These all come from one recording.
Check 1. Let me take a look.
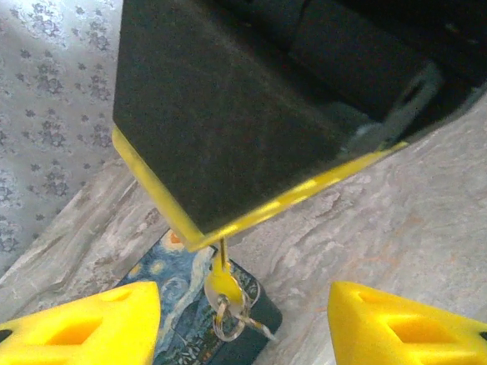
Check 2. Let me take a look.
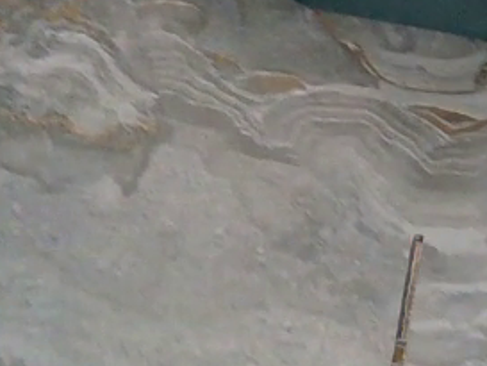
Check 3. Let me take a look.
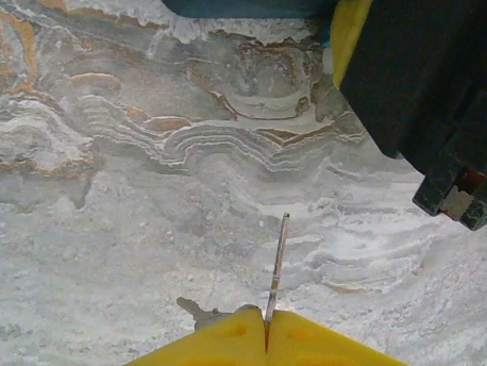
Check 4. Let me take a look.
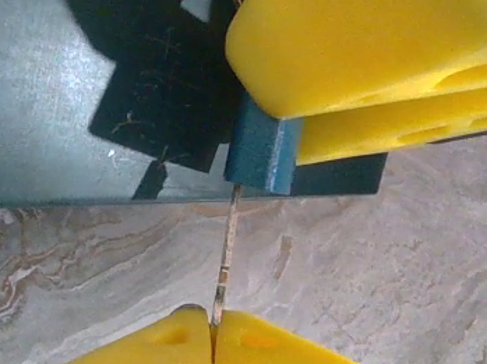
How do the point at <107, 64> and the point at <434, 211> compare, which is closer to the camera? point at <107, 64>
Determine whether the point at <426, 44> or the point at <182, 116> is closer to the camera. point at <426, 44>
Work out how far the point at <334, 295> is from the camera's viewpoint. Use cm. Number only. 26.0
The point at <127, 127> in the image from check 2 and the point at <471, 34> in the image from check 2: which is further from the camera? point at <471, 34> in the image from check 2
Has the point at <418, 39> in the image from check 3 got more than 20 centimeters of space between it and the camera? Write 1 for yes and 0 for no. 0
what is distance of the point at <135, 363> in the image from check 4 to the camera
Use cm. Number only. 7.3
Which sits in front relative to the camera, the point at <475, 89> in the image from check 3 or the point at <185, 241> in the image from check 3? point at <475, 89> in the image from check 3
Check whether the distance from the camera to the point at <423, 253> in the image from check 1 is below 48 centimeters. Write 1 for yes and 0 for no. 1
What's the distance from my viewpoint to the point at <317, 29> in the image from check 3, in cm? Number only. 19.3
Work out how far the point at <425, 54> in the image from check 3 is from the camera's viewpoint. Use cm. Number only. 12.9
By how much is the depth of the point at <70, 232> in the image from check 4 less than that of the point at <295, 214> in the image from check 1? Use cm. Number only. 18.0
